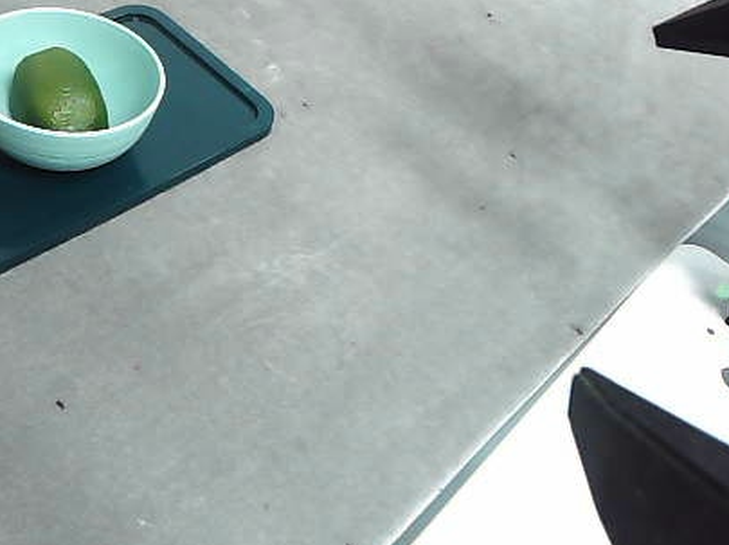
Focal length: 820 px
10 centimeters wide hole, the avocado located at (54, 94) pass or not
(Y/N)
Y
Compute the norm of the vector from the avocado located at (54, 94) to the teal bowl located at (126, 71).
About 5.7 centimeters.
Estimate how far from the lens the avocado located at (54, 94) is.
That's 49.8 centimeters.
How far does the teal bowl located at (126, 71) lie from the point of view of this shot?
That's 53.7 centimeters.
